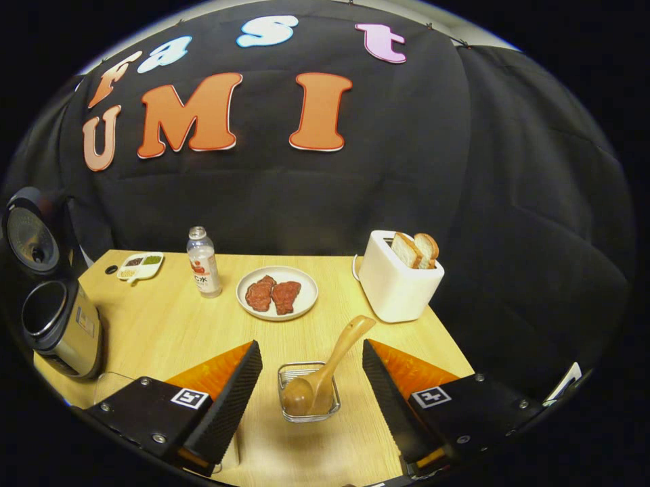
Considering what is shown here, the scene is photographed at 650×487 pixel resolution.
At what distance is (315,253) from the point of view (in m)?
0.78

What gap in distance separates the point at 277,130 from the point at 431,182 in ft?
1.84

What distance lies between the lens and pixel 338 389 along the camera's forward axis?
0.962 feet

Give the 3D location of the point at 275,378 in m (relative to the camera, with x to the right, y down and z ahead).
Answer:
(-0.083, 0.271, 0.309)

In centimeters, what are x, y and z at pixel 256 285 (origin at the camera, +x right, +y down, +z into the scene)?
(-17.6, 12.2, 53.2)

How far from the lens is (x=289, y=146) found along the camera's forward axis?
1.904 ft

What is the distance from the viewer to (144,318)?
361 millimetres

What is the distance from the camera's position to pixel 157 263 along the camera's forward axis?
0.55 metres

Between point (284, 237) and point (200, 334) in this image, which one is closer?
point (200, 334)

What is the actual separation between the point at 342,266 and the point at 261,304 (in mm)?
319

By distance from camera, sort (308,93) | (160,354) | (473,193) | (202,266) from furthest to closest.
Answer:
1. (473,193)
2. (308,93)
3. (202,266)
4. (160,354)

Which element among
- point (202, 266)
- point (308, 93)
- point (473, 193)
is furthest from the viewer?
point (473, 193)

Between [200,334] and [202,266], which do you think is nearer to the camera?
[200,334]

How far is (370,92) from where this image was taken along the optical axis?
0.51m

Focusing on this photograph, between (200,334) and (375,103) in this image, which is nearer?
(200,334)

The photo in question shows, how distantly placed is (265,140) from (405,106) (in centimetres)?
47.5

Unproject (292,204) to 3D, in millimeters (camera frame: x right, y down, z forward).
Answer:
(-103, -141, 676)

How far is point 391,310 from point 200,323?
1.398ft

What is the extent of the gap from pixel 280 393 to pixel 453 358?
0.37 m

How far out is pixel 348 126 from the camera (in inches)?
22.46

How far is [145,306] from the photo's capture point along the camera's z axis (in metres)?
0.40

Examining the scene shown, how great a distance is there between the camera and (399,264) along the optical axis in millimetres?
417

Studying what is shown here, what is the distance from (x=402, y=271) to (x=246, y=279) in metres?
0.39
